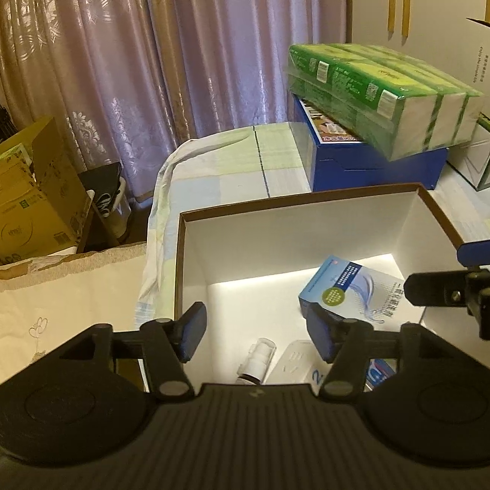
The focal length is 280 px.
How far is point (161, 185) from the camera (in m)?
0.481
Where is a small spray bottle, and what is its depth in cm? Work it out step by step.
Pixel: (257, 357)
Edge pixels: (246, 358), (269, 367)
Apparent span = sqrt((269 - 246)^2 + (367 - 358)^2) = 25 px
Real span ≈ 2.3 cm
Distance from the camera = focal length * real span / apparent span = 280 * 2.3 / 25 = 25.8 cm
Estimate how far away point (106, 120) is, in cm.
119.4
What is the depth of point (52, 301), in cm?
62.2
